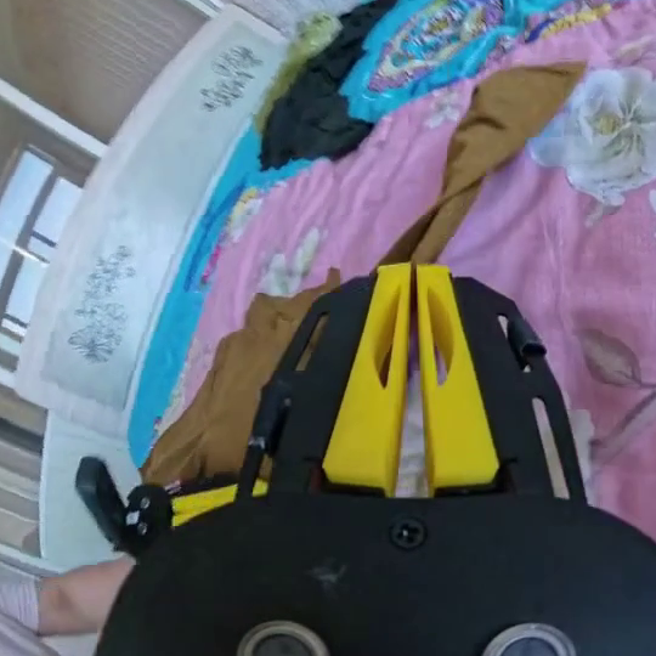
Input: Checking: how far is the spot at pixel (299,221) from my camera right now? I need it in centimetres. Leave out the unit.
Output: 45.4
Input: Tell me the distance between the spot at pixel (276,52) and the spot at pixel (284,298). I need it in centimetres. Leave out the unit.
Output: 148.1
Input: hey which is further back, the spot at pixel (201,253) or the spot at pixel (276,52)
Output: spot at pixel (276,52)
